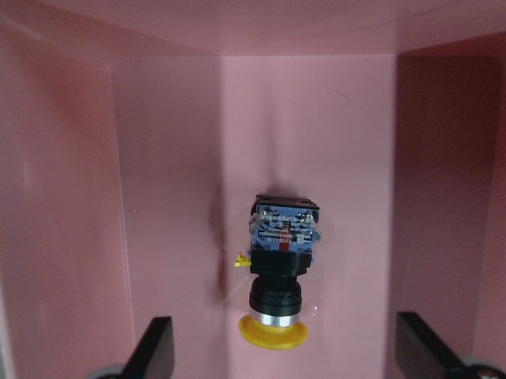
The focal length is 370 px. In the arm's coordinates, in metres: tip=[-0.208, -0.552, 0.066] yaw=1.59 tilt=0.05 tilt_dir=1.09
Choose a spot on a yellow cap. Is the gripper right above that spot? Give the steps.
Yellow cap: at (267, 337)
Spot straight below the gripper: (275, 294)
Gap right in the picture ≈ -0.004 m
Gap up in the picture ≈ -0.023 m
Picture right, in the arm's axes = (cos(yaw), sin(yaw)) = (cos(1.59), sin(1.59)) = (-0.019, 1.000)
Picture up, in the arm's axes = (-sin(yaw), cos(yaw)) = (-1.000, -0.019)
Move = gap right · picture right + gap up · picture up = -0.004 · (-0.019, 1.000) + (-0.023) · (-1.000, -0.019) = (0.023, -0.004) m
New position = tip + move = (-0.208, -0.552) + (0.023, -0.004) = (-0.185, -0.556) m
Distance to move = √(0.023² + (-0.004)²) = 0.023 m
Lined up (within 0.02 m)? 0.023 ≥ 0.02, so no
